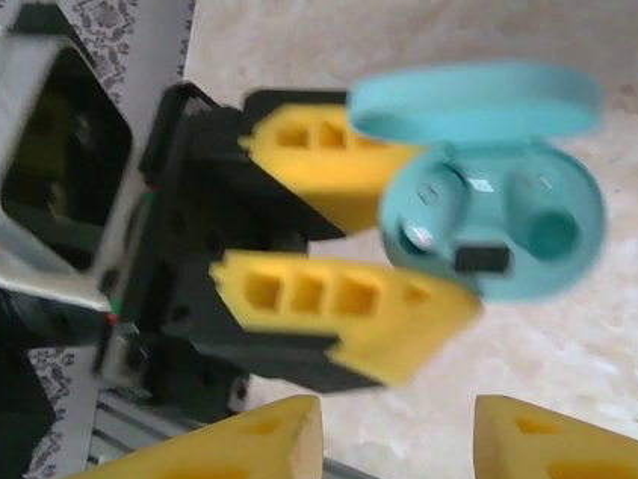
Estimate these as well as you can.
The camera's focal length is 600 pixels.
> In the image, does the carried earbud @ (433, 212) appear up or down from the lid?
down
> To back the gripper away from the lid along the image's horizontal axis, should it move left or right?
left
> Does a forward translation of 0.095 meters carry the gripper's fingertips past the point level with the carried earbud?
yes
